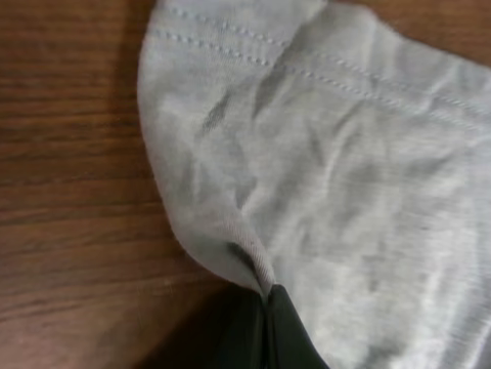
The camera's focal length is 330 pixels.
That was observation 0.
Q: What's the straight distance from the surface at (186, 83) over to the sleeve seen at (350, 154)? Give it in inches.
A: 2 in
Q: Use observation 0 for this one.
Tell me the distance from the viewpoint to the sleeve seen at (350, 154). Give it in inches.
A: 4 in
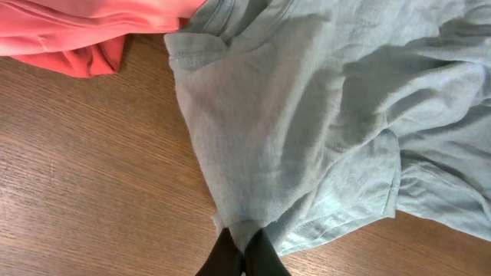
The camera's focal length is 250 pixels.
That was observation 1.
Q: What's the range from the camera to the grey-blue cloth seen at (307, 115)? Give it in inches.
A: 8 in
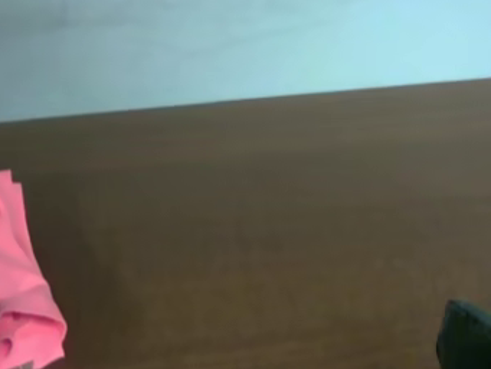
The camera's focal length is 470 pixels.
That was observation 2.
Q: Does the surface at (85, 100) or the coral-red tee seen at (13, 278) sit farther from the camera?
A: the surface at (85, 100)
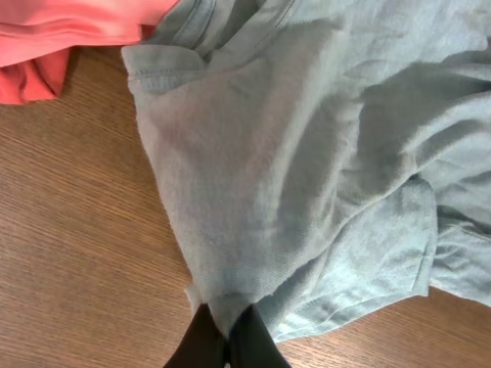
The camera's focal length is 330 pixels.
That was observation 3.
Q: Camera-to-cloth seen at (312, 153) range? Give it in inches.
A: 8 in
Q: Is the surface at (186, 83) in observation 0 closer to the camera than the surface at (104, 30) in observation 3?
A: yes
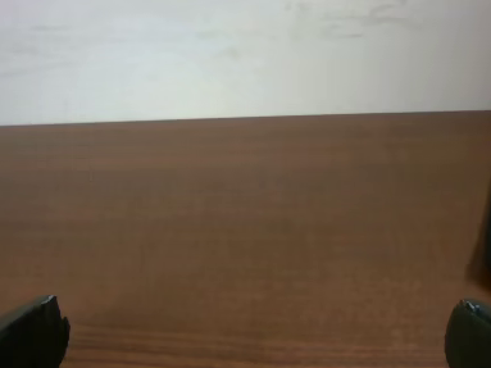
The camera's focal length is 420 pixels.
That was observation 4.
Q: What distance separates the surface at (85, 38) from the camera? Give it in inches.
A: 23 in
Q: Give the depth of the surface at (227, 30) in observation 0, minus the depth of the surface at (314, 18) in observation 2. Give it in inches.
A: -19 in
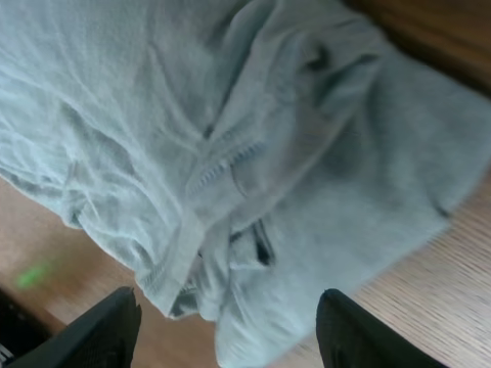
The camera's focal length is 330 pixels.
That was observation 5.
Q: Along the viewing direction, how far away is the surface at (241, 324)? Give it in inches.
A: 6 in
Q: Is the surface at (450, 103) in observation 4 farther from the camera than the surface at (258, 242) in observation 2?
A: yes
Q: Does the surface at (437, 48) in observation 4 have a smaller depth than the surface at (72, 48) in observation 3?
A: no
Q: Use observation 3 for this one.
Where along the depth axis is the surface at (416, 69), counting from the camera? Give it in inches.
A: 9 in
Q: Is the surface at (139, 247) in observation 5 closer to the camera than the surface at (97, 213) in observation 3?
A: yes
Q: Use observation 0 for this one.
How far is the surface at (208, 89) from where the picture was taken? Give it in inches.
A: 4 in
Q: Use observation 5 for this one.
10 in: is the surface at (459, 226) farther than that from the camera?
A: no
